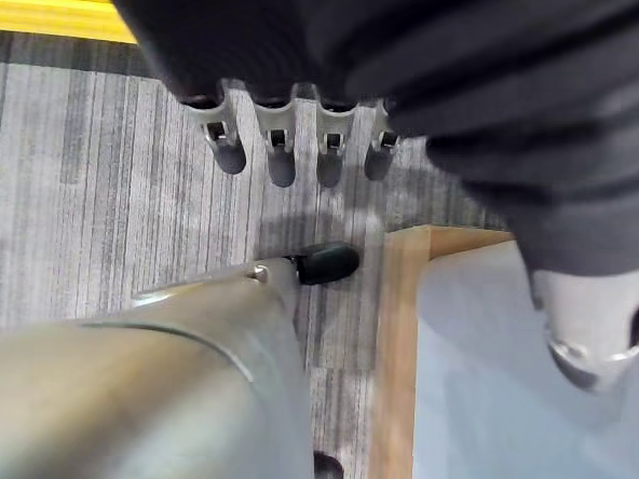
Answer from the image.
1. Compared with pixel <388, 397>, is pixel <525, 210> farther from the camera? Return JSON.
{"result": false}
2. Which one is more in the foreground, pixel <369, 426> or pixel <181, 395>? Return JSON.
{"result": "pixel <181, 395>"}
3. Let me check the distance from pixel <181, 395> to pixel <388, 397>. I need it in mm. Return JSON.
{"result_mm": 575}
4. Does the gap between the lens and pixel <205, 214> exceed 400 millimetres? Return JSON.
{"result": true}
5. Could you estimate how far pixel <359, 416> is from the camera, in mm? Return JSON.
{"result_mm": 599}
6. How far into the scene is pixel <163, 230>, counting from the camera, in mm? Return JSON.
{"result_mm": 603}
